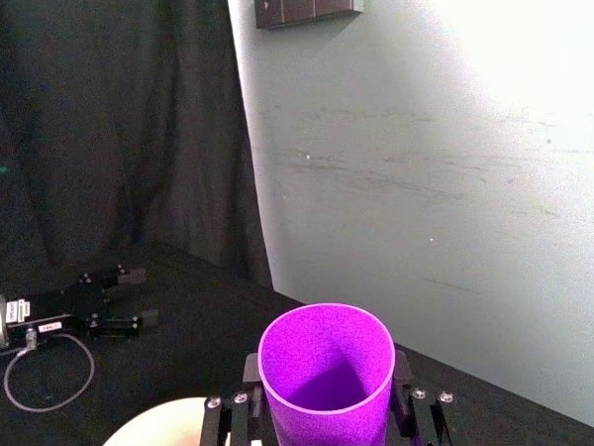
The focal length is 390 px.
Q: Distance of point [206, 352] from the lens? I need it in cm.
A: 54.1 cm
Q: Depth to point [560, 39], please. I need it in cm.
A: 55.2 cm
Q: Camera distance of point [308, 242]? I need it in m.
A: 1.010 m
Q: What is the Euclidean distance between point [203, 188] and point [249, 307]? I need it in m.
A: 0.463 m
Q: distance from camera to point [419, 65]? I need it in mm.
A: 694 mm
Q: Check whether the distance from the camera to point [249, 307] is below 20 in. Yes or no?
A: no
